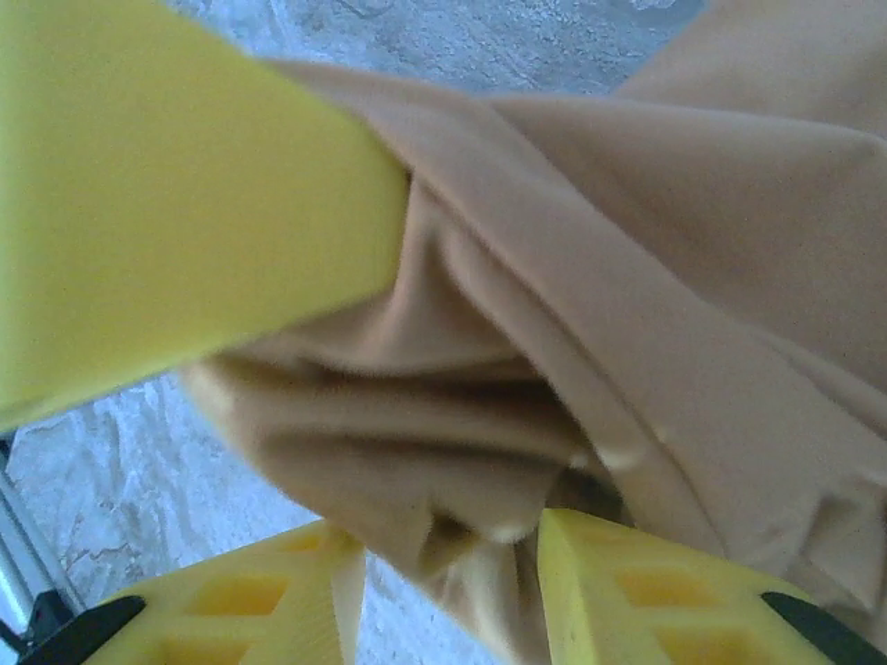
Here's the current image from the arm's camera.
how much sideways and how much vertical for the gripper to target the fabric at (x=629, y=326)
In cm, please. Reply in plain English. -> Centering the claw on the fabric means moving it 2.2 cm right and 4.4 cm up.
